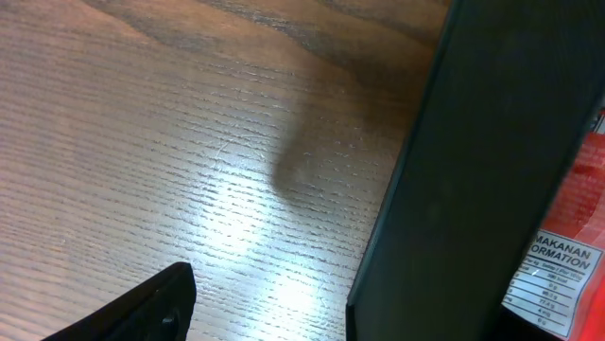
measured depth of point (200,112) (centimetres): 13.4
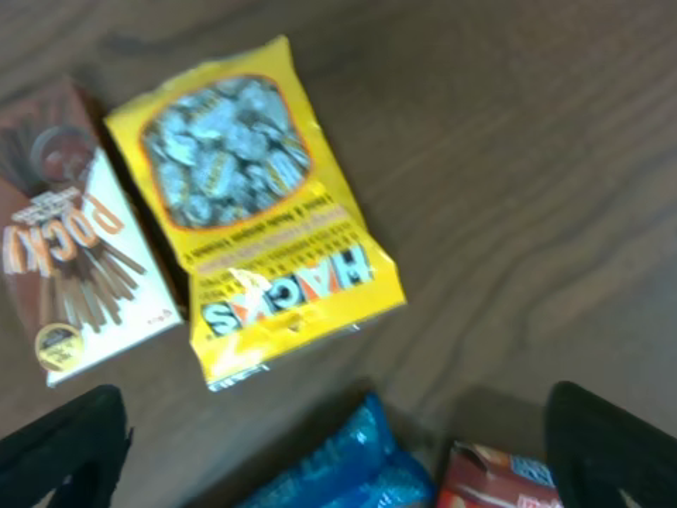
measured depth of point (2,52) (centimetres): 27.1
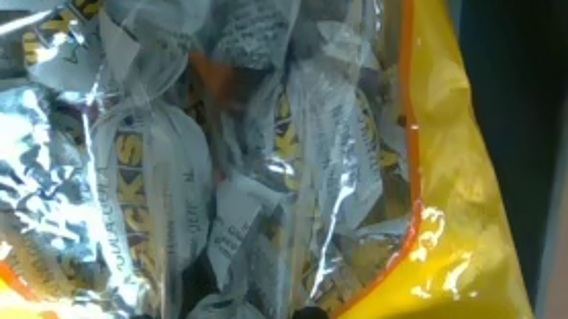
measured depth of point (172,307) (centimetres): 8.7
